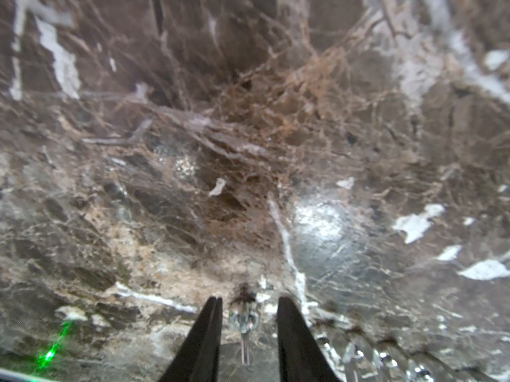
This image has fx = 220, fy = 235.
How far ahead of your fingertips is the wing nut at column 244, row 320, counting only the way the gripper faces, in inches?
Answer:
0.5 in from the fingertips.
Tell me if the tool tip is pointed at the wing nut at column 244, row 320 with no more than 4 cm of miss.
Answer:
Yes.
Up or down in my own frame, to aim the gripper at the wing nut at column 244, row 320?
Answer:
Move the gripper down.
